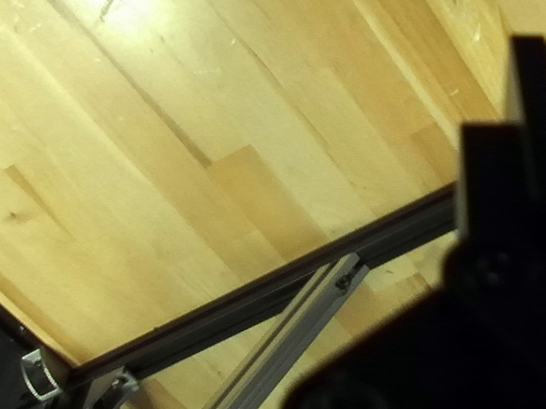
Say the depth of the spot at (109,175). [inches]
26 inches
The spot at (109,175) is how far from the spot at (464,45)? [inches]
9 inches
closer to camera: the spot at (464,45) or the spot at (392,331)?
the spot at (392,331)
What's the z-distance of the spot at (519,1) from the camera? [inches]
22 inches
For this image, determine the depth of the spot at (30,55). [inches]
24 inches
